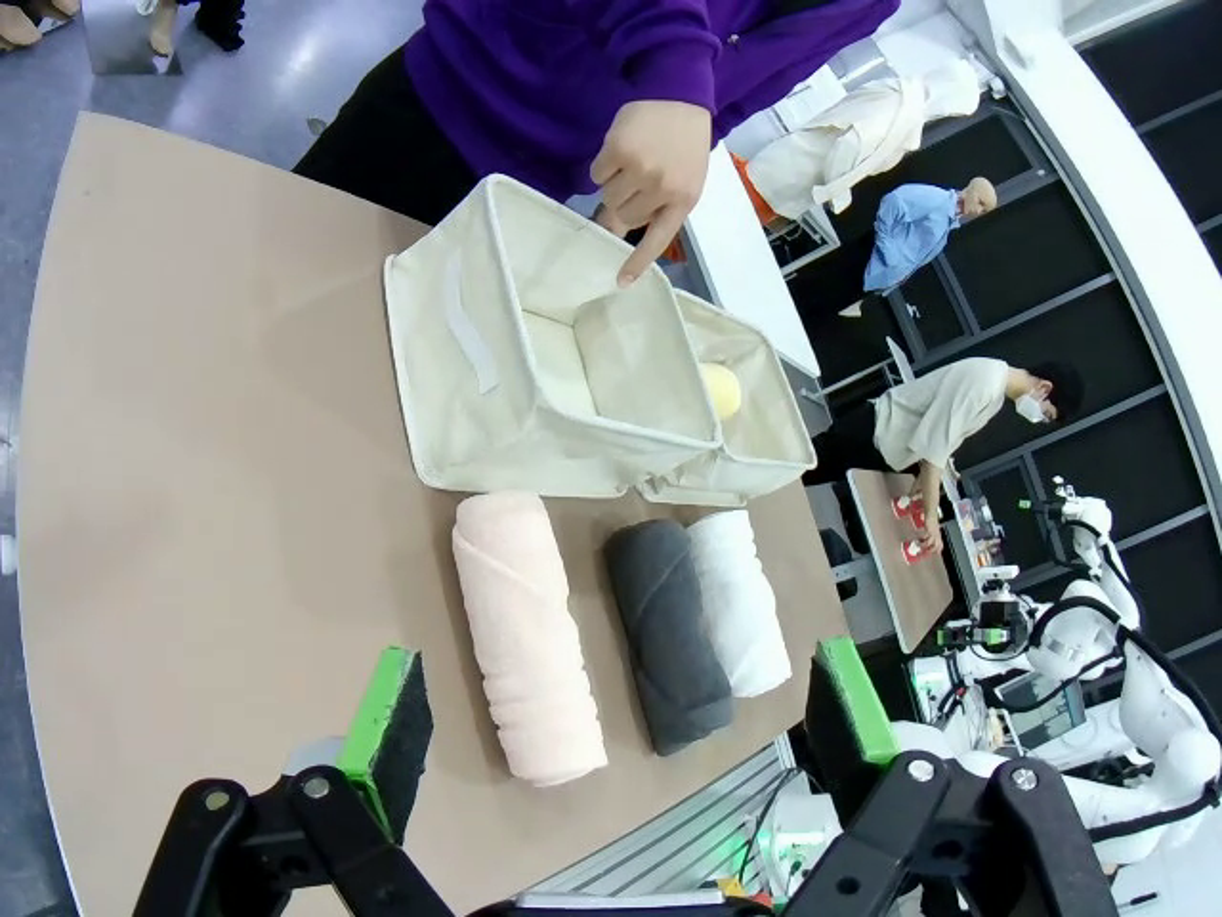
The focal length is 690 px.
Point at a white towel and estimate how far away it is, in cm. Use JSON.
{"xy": [739, 600], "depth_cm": 73.9}
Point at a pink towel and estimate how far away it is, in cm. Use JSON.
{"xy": [506, 554], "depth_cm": 48.8}
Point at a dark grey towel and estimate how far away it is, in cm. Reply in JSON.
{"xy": [680, 679], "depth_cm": 60.4}
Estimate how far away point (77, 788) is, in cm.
24.7
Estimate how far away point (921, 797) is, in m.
0.085
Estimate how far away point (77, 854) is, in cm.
23.0
